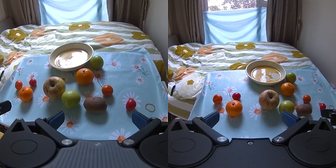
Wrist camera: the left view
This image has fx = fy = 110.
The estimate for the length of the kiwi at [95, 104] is 6.7 centimetres.
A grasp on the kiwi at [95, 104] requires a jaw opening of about 4.5 centimetres.
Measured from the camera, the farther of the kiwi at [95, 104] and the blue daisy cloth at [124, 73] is the blue daisy cloth.
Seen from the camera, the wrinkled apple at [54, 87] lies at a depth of 29.4 centimetres.
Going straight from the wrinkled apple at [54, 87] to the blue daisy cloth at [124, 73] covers 26.2 centimetres.
